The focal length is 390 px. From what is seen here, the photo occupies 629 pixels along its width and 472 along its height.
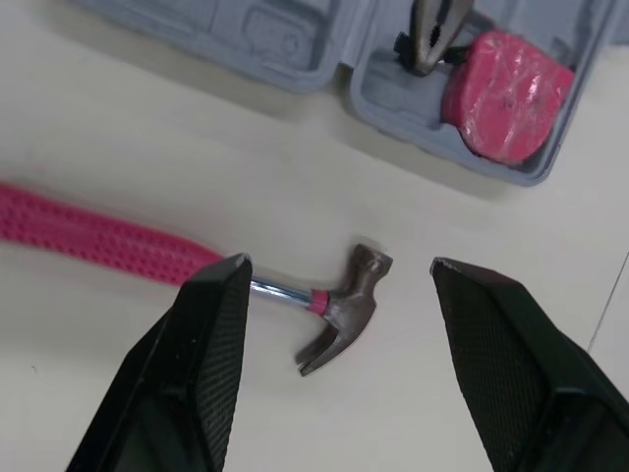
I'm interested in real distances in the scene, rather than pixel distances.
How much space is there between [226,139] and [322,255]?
0.073 metres

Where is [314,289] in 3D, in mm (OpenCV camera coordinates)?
(0, 26, 198)

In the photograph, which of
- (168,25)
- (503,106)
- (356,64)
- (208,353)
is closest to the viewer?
(208,353)

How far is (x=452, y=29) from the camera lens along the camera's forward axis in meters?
0.172

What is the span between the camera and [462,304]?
0.086 m

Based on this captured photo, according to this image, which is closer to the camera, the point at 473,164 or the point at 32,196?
the point at 32,196

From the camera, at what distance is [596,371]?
0.061m

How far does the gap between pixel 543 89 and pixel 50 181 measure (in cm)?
23.0

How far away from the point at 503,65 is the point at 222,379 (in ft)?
0.606

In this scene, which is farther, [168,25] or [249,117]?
[249,117]

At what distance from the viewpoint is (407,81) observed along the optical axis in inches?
7.30

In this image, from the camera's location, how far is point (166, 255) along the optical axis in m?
0.167

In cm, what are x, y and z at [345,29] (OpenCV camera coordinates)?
(1.2, -8.6, 15.6)

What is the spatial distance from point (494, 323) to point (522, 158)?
0.151 m

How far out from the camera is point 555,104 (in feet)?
0.622

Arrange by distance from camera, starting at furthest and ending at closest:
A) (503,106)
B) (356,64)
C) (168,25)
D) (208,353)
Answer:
(503,106) > (356,64) > (168,25) > (208,353)

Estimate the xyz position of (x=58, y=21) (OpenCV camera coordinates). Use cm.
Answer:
(-9.8, -8.3, 14.5)

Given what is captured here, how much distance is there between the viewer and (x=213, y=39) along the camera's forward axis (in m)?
0.144

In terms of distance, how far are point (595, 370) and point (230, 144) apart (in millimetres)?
154

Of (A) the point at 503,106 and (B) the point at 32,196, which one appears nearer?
(B) the point at 32,196

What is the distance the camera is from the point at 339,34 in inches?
6.14

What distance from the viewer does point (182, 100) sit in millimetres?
164

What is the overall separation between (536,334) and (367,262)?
0.129 m
